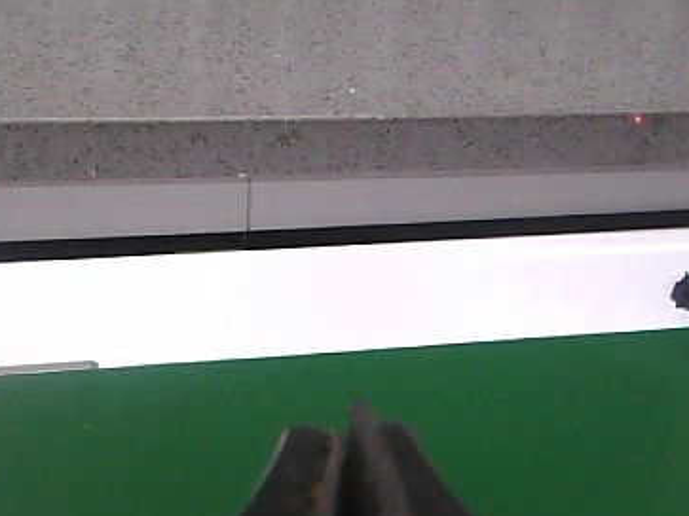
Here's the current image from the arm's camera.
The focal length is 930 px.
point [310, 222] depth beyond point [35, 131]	8.4 centimeters
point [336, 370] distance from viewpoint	40.8 centimeters
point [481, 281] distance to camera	57.7 centimeters
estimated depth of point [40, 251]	56.7 centimeters
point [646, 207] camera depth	63.6 centimeters
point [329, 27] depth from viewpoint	63.1 centimeters
